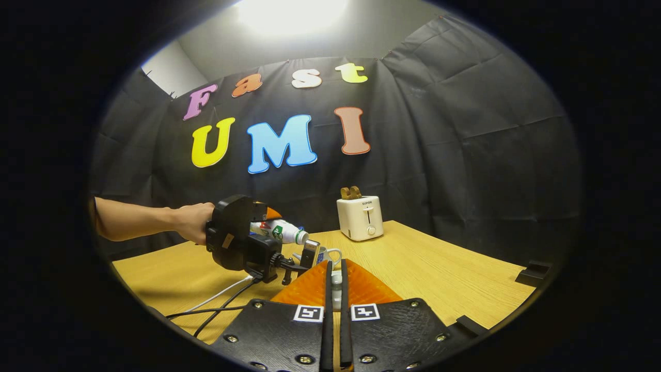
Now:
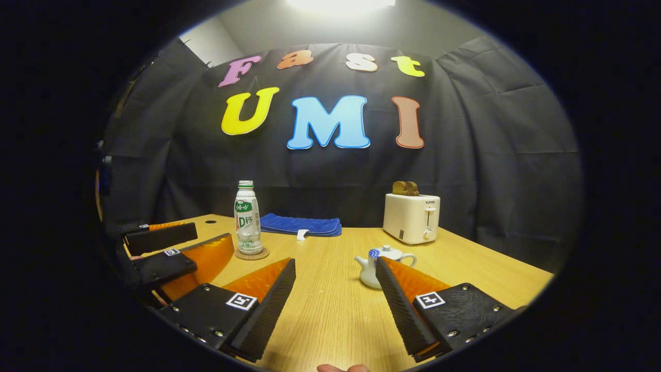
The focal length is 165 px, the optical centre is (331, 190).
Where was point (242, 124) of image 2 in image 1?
[209, 157]
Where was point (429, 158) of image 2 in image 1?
[377, 159]
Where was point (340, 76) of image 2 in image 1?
[287, 96]
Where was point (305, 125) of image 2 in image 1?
[260, 151]
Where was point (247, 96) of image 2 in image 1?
[209, 129]
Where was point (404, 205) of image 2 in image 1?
[346, 209]
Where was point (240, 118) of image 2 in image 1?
[206, 150]
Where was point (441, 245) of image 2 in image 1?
[386, 239]
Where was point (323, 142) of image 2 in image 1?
[277, 164]
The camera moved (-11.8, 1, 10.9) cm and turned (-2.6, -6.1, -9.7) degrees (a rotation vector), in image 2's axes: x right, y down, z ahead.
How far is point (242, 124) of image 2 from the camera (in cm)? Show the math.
Match in image 1: (209, 157)
Lens distortion: too large to triangulate
Estimated depth ≈ 65.3 cm
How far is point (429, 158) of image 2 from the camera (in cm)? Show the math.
Match in image 1: (377, 159)
Lens distortion: too large to triangulate
Estimated depth ≈ 68.1 cm
